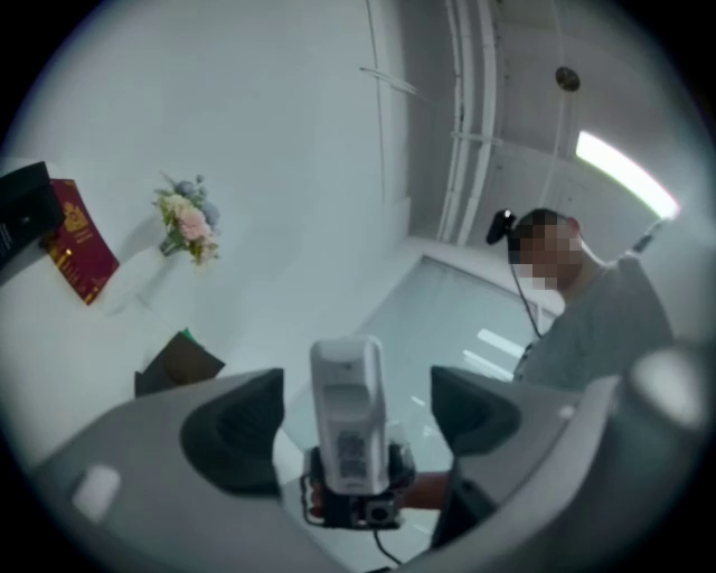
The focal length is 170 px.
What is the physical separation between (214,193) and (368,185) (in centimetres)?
85.0

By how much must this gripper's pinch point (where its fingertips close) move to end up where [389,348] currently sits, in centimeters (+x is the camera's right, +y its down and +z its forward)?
(16.0, 30.0, 81.4)

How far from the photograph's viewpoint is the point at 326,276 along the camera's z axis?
3.313ft

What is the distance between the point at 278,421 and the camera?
6.5 cm

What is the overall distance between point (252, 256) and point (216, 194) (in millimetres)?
271

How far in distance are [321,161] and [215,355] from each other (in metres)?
1.014

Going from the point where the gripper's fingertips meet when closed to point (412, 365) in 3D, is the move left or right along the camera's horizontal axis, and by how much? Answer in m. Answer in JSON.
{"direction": "right", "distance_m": 0.272}

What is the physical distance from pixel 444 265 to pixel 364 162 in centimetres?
105.6

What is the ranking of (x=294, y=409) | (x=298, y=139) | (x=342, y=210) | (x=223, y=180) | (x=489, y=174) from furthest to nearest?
1. (x=489, y=174)
2. (x=342, y=210)
3. (x=294, y=409)
4. (x=298, y=139)
5. (x=223, y=180)

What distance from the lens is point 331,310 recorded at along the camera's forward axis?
3.656ft

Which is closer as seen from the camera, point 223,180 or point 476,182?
point 223,180

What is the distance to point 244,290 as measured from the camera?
2.071ft

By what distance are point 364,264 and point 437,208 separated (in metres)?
1.516

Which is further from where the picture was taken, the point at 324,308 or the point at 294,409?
the point at 324,308

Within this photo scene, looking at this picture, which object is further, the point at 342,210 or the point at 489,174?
the point at 489,174

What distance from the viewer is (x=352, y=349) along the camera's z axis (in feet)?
0.297

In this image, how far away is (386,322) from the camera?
1042mm

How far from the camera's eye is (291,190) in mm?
625

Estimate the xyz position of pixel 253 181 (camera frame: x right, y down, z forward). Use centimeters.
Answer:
(-38.8, -38.2, 49.2)

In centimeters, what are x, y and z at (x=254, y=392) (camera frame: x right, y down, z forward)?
(-4.0, 4.0, 5.1)

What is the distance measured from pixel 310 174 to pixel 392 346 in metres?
0.981

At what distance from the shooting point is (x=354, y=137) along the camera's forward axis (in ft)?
2.374

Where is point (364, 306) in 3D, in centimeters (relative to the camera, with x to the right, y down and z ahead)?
(2.4, 12.9, 113.4)

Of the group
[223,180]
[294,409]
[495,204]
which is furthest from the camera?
[495,204]

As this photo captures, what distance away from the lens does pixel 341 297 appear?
1.199 metres

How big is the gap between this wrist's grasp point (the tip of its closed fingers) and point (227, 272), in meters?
0.687

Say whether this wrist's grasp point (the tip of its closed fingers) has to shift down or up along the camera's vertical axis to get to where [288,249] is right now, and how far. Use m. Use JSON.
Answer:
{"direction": "up", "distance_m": 0.229}
